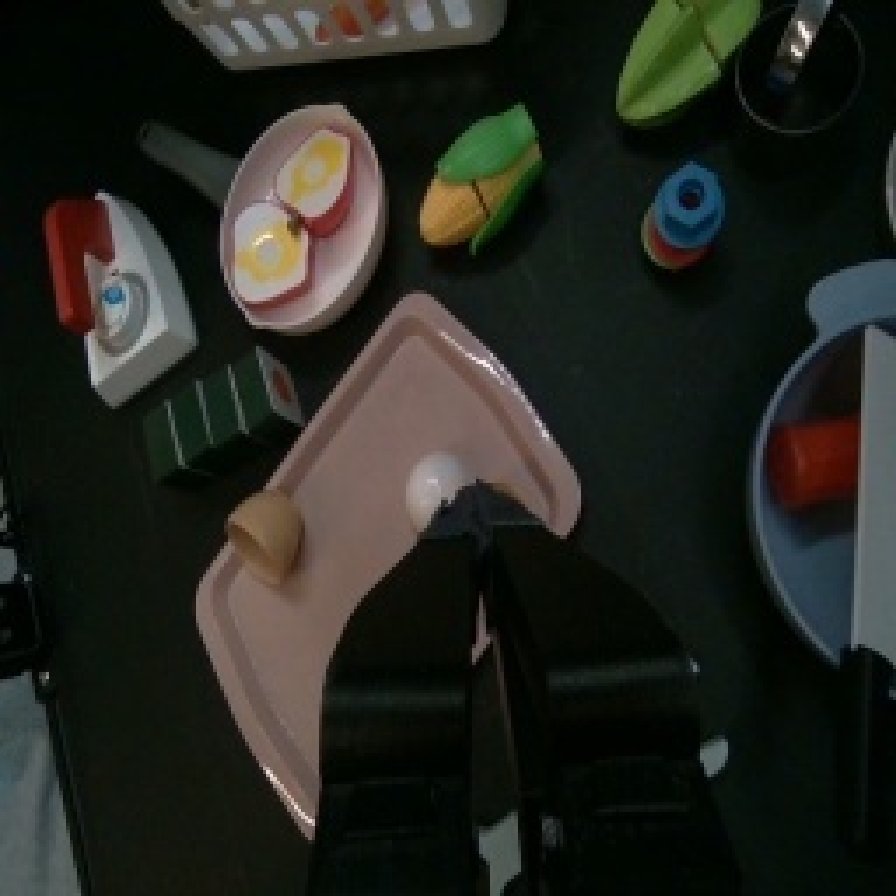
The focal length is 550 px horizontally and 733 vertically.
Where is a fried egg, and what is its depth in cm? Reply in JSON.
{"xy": [302, 204], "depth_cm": 35.6}
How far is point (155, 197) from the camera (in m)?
0.448
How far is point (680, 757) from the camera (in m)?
0.071
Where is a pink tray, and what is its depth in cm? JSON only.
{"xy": [288, 645], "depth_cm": 34.0}
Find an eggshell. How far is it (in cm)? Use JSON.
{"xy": [260, 526], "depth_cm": 31.8}
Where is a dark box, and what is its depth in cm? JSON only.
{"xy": [218, 407], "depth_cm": 34.7}
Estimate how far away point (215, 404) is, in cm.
34.8
